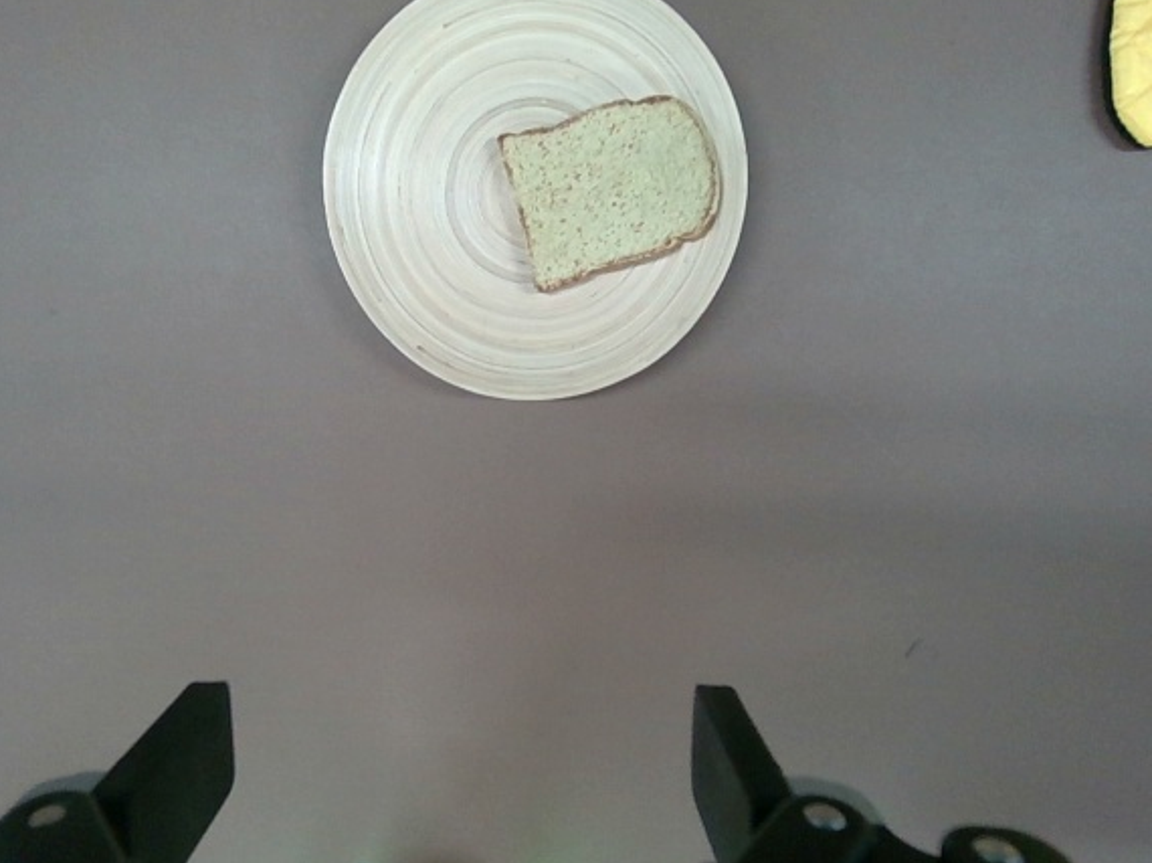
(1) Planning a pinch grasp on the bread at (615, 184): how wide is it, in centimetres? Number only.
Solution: 14.2
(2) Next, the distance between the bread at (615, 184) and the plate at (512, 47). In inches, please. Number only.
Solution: 4.9
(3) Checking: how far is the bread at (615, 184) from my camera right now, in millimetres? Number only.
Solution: 561
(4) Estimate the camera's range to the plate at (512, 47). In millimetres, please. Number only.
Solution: 564
